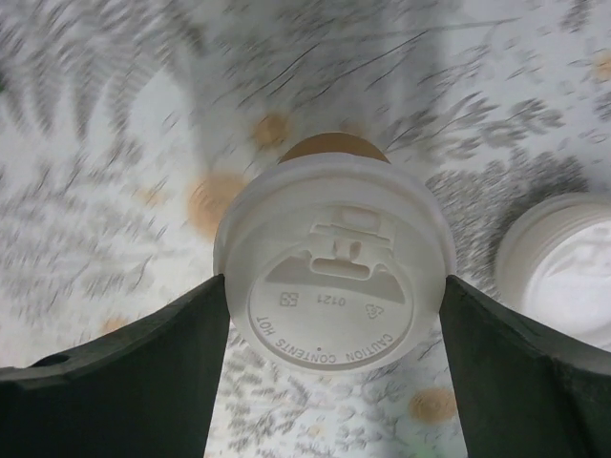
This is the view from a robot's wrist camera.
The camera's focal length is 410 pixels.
Point <553, 267> further away than point <53, 214>? Write 1 for yes and 0 for no.
=> 0
Estimate how far from the lens point <542, 207> is. Tell me briefly.
=> The distance between the lens and point <542, 207> is 23.1 cm.
How much further from the lens than point <61, 364> is point <216, 196>? Tell me briefly.
=> Relative to the camera, point <216, 196> is deeper than point <61, 364> by 17.5 cm.
